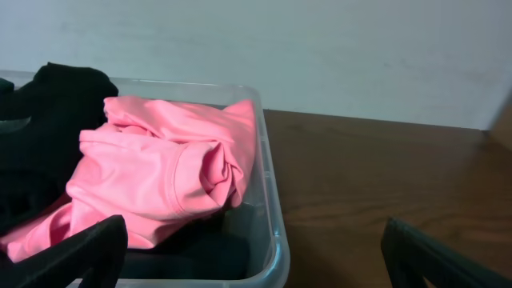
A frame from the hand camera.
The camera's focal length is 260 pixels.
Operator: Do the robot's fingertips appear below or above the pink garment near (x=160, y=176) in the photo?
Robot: below
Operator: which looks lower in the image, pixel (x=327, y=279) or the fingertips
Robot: pixel (x=327, y=279)
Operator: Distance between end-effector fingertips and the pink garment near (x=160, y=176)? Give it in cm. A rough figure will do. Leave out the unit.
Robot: 9
